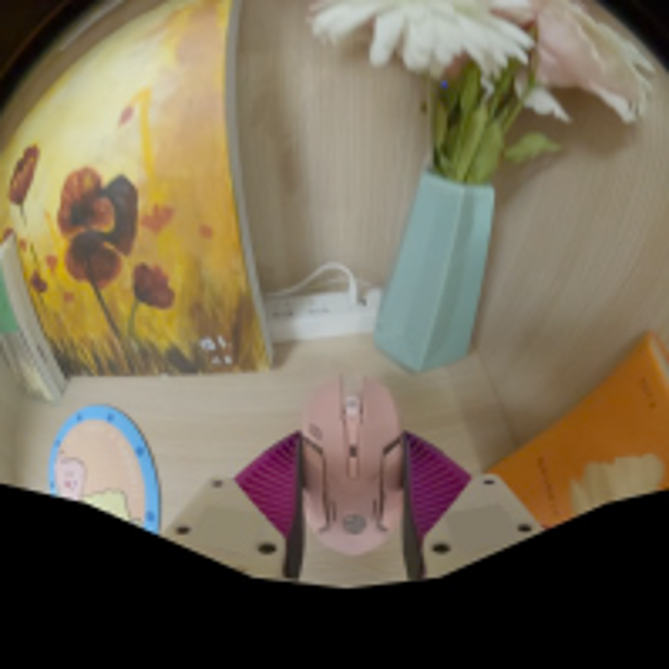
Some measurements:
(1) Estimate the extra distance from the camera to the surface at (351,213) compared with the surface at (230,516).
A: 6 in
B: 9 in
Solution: B
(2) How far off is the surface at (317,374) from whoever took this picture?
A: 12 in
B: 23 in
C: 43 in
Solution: A
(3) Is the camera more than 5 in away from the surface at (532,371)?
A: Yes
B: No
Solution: A
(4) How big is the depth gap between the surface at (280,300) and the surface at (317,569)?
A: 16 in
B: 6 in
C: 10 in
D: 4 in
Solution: B
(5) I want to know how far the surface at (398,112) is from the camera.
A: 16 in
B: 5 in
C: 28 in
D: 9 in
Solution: D
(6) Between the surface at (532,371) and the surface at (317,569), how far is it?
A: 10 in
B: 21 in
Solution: A
